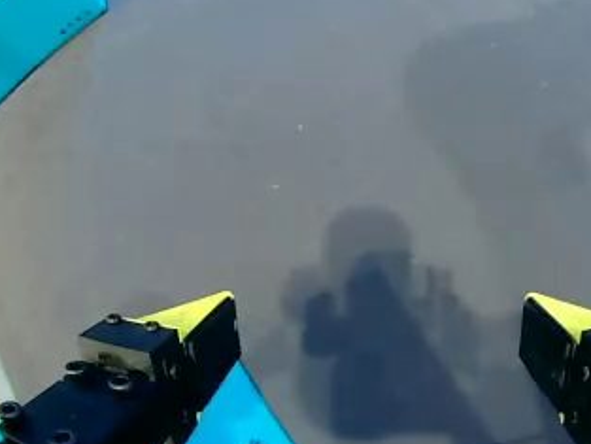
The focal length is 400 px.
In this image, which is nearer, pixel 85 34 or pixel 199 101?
pixel 199 101

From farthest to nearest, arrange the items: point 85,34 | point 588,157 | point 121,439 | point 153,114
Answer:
point 85,34 > point 153,114 > point 588,157 > point 121,439

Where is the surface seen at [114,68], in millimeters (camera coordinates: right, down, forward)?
(-216, -160, 401)

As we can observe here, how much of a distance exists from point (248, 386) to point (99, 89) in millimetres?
343

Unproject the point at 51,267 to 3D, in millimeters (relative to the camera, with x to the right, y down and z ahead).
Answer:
(-273, 62, 384)

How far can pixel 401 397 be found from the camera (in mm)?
295

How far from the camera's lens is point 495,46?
12.28 inches

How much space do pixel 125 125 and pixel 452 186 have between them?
0.324 meters

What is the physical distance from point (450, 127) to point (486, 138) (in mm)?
33

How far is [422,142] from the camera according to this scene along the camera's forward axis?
317 millimetres

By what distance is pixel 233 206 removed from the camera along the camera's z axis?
0.345m

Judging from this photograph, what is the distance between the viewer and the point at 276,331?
1.060ft

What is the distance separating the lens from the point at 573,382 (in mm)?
69

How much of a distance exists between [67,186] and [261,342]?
0.880 feet

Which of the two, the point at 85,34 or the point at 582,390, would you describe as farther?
the point at 85,34

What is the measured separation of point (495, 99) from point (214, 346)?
315 millimetres

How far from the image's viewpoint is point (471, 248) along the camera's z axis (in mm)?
297

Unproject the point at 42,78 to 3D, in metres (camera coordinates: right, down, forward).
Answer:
(-0.349, -0.164, 0.431)

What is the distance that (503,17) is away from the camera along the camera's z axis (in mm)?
313

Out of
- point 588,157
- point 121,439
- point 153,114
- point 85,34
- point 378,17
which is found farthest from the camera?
point 85,34

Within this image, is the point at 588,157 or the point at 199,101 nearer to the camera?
the point at 588,157

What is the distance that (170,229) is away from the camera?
356 mm

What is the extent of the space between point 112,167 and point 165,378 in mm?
353
